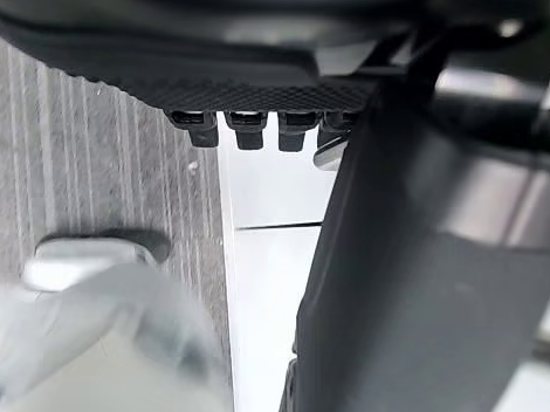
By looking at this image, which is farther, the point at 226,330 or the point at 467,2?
the point at 226,330

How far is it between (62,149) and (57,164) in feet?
0.084

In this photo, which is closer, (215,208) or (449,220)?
(449,220)

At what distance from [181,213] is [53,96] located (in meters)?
0.277

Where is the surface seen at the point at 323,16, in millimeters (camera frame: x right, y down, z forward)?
(6, -25, 46)

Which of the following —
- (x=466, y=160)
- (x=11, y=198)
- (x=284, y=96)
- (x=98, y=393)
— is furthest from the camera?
(x=11, y=198)

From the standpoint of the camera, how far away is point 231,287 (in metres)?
0.583

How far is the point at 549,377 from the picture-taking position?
0.412 ft

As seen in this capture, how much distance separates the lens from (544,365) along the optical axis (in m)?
0.127

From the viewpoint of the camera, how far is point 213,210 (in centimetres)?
61.9

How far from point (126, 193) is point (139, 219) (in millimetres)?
48

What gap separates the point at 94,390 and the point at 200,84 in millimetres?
112

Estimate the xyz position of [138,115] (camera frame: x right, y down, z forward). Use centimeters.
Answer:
(-23.2, -15.5, 58.9)

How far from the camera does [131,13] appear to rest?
46 millimetres

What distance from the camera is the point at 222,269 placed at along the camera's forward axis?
0.619 m

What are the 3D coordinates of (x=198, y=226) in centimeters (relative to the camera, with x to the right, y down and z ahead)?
(-13.4, 3.6, 61.1)

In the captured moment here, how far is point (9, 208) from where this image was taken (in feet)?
1.731

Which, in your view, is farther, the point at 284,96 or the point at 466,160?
the point at 284,96

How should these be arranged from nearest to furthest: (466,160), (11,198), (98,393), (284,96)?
(466,160)
(284,96)
(98,393)
(11,198)

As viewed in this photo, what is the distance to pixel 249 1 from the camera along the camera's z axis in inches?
1.75

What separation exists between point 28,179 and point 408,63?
631 millimetres

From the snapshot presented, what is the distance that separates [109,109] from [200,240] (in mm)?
269

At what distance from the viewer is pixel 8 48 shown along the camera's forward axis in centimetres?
54.0
